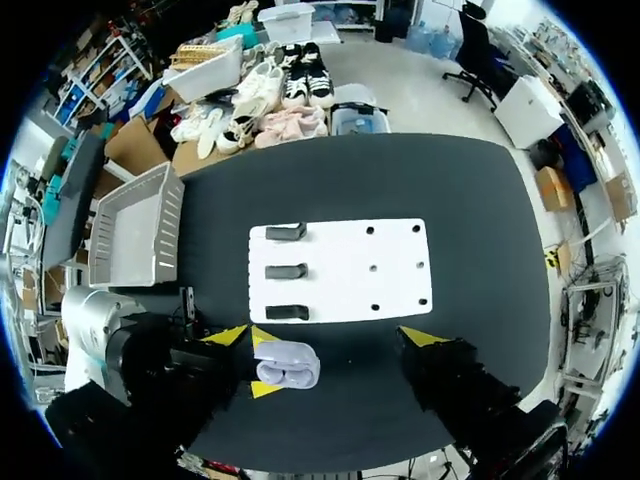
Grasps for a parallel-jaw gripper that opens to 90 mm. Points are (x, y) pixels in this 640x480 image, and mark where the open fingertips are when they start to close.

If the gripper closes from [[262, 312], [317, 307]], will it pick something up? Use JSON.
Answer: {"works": true}

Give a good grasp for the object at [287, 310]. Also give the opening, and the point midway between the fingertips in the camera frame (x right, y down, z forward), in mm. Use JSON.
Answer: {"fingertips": [[288, 297], [289, 324]], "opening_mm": 42, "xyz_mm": [-54, 92, 312]}

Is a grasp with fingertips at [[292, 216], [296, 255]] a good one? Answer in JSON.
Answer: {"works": true}

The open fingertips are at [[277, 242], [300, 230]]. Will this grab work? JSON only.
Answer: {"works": false, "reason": "too_narrow"}

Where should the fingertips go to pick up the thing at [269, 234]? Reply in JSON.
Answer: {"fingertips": [[288, 223], [289, 248]]}

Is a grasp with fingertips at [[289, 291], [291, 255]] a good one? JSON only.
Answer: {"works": true}

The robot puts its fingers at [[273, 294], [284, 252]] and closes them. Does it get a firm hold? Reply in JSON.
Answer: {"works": true}

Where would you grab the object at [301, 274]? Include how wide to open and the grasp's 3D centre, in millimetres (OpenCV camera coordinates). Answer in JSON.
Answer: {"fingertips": [[288, 260], [290, 286]], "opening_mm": 41, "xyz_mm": [-55, 35, 323]}

